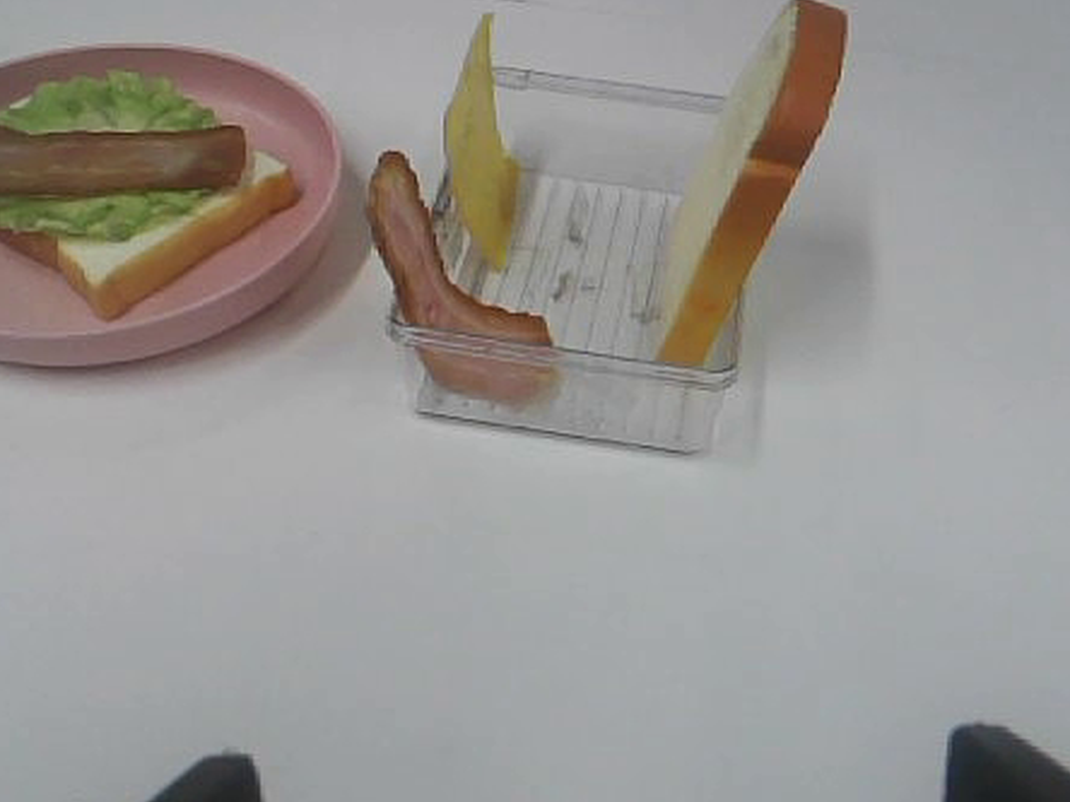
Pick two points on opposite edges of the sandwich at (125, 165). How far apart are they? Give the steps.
Actual span ≈ 11.0 cm
Edges: (5, 243), (211, 110)
Span in pixels = sqrt((211 - 5)^2 + (243 - 110)^2) = 245 px
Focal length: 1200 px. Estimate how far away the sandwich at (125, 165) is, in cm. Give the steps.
Depth = focal length * actual span / span in pixels = 1200 * 11.0 / 245 = 53.9 cm
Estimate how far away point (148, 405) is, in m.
0.476
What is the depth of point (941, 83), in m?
0.661
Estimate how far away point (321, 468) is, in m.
0.461
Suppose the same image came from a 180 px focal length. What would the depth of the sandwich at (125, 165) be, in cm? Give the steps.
Depth = focal length * actual span / span in pixels = 180 * 11.0 / 245 = 8.1 cm
